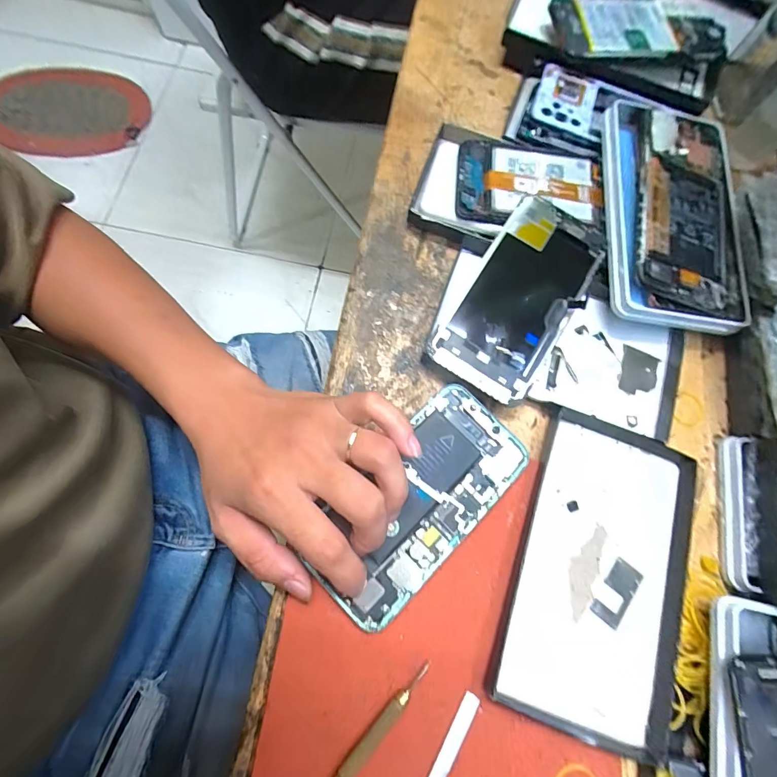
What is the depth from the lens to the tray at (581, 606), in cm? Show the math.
Edge pixels: (644, 436), (569, 735)
Physical span parallel to the image plane ≈ 19.1 cm
Span in pixels = sqrt((644 - 569)^2 + (735 - 436)^2) = 308 px
Focal length ≈ 400 px
Distance = focal length * physical span / span in pixels = 400 * 19.1 / 308 = 24.8 cm
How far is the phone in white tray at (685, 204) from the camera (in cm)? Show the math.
Edge pixels: (664, 107), (682, 330)
Physical span parallel to the image plane ≈ 16.3 cm
Span in pixels = sqrt((682 - 664)^2 + (330 - 107)^2) = 224 px
Distance = focal length * physical span / span in pixels = 400 * 16.3 / 224 = 29.1 cm
